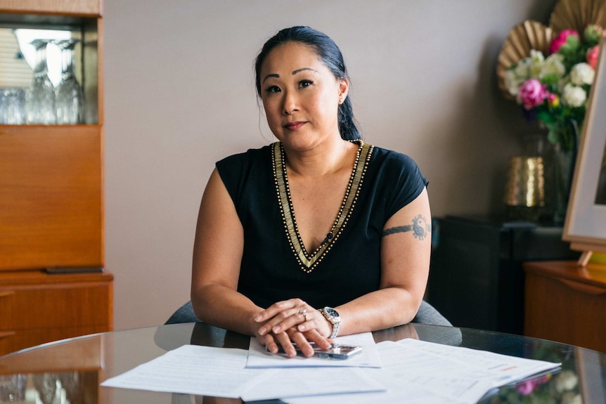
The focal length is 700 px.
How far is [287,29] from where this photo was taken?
79.9 inches

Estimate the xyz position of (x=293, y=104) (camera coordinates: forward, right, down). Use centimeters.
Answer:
(190, -3, -27)

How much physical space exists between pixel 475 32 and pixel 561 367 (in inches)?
98.6

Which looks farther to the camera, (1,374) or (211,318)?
(211,318)

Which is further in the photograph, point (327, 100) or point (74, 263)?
point (74, 263)

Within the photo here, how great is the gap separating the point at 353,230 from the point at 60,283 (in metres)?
1.19

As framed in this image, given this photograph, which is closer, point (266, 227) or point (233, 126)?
point (266, 227)

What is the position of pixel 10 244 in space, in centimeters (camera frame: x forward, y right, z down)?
(255, -107, 16)

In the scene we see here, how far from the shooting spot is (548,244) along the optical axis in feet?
10.2

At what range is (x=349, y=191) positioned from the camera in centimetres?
201

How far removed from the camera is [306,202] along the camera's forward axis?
2.02 metres

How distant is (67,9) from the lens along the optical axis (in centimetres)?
256

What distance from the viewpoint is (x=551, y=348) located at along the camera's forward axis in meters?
1.45

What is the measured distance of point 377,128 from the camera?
3.41 m

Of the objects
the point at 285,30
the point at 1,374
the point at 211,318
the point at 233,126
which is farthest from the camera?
the point at 233,126

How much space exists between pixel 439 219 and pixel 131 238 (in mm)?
1495

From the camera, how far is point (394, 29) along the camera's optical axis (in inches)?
134

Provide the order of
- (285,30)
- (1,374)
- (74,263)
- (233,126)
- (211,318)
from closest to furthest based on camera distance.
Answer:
(1,374), (211,318), (285,30), (74,263), (233,126)

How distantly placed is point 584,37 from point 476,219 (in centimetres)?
97

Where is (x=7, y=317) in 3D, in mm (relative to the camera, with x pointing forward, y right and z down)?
(2445, -1034, 403)

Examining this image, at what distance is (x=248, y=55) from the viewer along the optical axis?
3182mm

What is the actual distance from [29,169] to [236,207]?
0.99 m

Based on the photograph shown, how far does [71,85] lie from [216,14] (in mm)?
775
